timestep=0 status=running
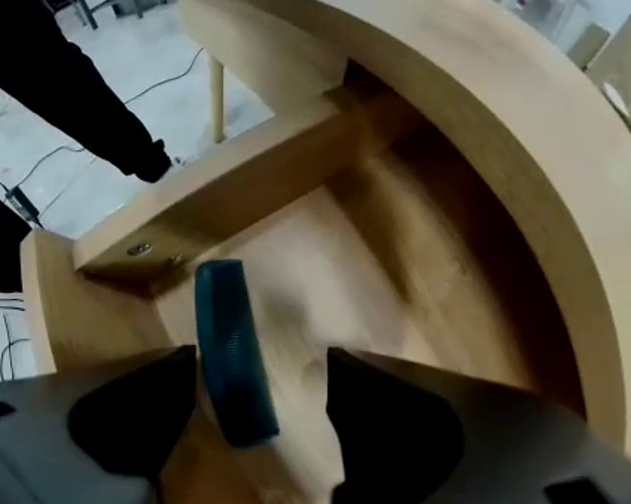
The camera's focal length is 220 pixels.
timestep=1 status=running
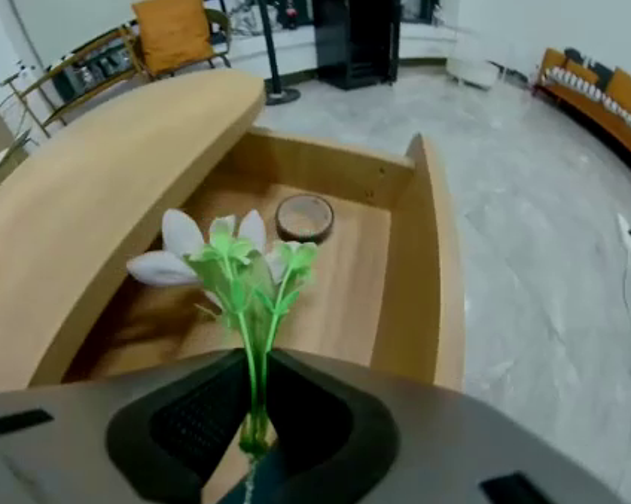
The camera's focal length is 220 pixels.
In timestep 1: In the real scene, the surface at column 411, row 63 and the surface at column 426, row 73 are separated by twenty-one centimetres, point to point.
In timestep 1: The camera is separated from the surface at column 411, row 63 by one hundred sixty-seven centimetres.
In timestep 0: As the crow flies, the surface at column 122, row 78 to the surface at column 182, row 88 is thirty centimetres.
